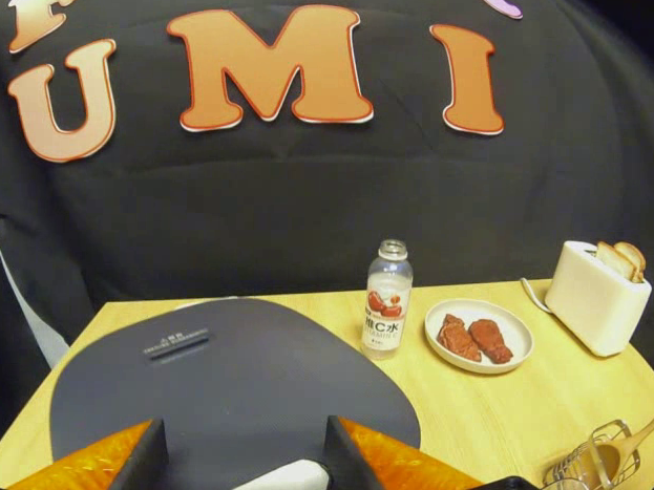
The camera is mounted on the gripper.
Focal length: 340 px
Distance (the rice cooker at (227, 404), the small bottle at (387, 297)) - 311 mm.
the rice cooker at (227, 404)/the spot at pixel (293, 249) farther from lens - The spot at pixel (293, 249).
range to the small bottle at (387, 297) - 438 mm.
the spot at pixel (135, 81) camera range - 500 mm.
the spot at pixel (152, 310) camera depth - 616 mm.
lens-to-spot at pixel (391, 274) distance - 435 mm.
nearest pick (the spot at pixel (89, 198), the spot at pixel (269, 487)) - The spot at pixel (269, 487).
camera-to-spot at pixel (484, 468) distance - 269 mm.
